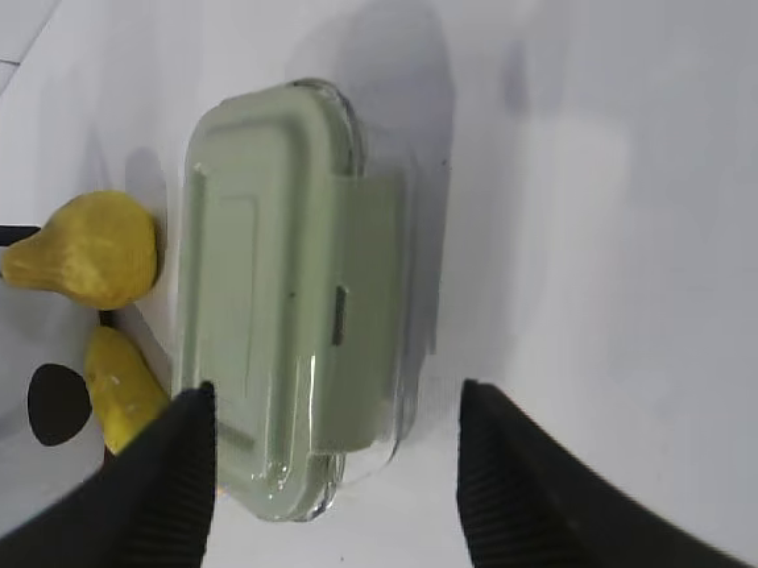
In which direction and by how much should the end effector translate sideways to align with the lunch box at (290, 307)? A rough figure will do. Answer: Left 1 cm
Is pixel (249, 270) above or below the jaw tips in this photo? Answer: Above
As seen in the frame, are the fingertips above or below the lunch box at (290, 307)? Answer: Below
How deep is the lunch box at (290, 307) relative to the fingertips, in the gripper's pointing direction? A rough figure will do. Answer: Approx. 8 cm
